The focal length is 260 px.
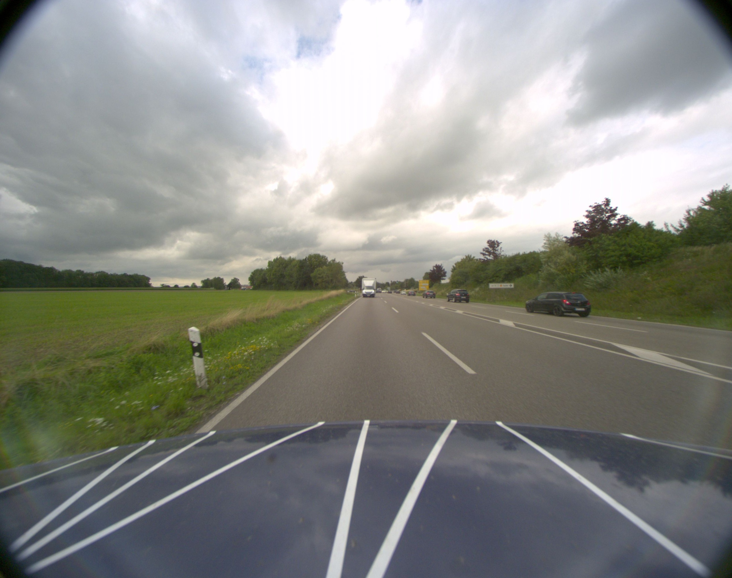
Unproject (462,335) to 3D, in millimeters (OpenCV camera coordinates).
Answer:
(3295, 1502, 8885)

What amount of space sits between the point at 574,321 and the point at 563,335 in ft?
19.5

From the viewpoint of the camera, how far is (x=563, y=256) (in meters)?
24.5

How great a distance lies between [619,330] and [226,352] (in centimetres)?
1452

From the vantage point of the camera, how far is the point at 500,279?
37.5m

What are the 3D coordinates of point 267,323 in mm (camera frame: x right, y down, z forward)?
(-4904, 1543, 12547)

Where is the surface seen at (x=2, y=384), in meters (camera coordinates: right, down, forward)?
(-6.23, 1.58, 4.39)

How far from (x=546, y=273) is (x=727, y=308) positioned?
14.0 metres

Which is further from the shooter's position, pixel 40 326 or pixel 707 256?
pixel 707 256

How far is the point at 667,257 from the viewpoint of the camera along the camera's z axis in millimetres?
19270

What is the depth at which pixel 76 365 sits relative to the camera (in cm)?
536

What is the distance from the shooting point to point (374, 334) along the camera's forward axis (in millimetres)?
9245

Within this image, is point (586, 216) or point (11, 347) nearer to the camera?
point (11, 347)

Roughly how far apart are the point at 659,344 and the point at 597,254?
20.5 m

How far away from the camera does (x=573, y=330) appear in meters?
10.2

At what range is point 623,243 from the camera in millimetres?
20934

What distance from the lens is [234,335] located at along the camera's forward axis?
30.1 feet

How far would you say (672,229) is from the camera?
23983 mm

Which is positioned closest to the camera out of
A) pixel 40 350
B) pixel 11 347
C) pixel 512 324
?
pixel 40 350

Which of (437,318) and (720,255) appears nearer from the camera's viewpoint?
(437,318)

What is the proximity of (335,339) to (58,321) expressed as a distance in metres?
15.8

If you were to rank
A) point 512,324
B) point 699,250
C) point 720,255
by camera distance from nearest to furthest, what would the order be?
point 512,324 < point 720,255 < point 699,250

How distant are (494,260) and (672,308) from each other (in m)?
27.9
